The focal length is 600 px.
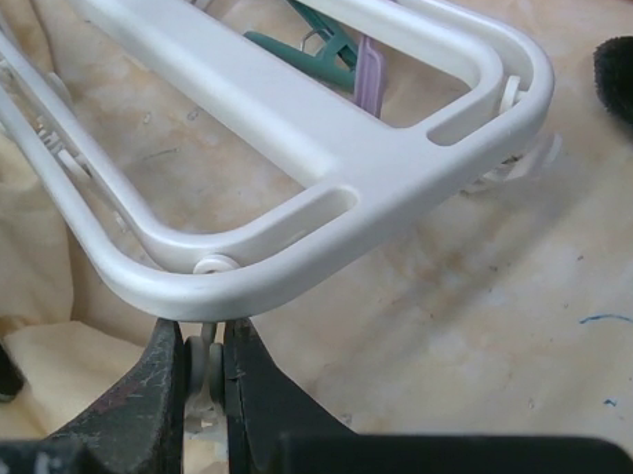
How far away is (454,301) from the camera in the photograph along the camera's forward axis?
0.23 m

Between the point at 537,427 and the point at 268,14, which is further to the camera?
the point at 268,14

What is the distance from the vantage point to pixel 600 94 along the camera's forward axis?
0.743 feet

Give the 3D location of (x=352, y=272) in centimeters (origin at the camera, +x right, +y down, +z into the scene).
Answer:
(1.3, 1.4, 23.8)

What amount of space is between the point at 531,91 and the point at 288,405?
0.11m

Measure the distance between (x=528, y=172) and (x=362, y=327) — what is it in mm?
85

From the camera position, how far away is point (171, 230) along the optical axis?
0.14 metres

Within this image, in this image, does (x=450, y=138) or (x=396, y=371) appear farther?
(x=396, y=371)

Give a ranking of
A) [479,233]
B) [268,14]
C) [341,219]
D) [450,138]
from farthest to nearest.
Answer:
[268,14] → [479,233] → [450,138] → [341,219]

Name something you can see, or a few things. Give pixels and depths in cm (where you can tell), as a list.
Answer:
- underwear (39,234): 23.7 cm
- small white clip (203,372)
- hanger (255,64)

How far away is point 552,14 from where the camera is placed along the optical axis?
10.11 inches

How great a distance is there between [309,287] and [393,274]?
10.8 centimetres

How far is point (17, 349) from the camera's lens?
21.2cm

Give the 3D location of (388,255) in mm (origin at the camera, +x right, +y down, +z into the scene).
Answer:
(27, 7, 238)

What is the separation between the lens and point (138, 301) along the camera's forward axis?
0.405 feet

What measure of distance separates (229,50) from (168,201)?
9.5cm

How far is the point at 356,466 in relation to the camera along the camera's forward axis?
0.110ft

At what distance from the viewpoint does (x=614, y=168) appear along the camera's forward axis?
232 mm
